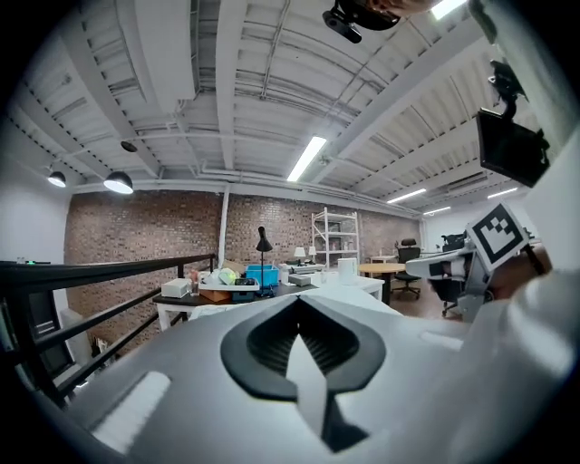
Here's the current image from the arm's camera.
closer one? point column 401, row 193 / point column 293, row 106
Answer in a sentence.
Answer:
Weighing point column 401, row 193 against point column 293, row 106 for camera distance, the nearer is point column 293, row 106.
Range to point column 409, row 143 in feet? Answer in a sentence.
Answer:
The distance between the lens and point column 409, row 143 is 6.5ft.
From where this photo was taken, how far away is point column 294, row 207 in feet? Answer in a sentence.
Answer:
Along the camera's viewing axis, point column 294, row 207 is 11.4ft out.
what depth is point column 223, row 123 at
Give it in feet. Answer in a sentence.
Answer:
From where the picture was taken, point column 223, row 123 is about 4.8ft away.
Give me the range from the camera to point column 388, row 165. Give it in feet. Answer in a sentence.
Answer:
In camera coordinates, point column 388, row 165 has a depth of 9.1ft.
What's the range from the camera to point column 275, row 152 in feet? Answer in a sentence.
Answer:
Point column 275, row 152 sits 8.3ft from the camera.
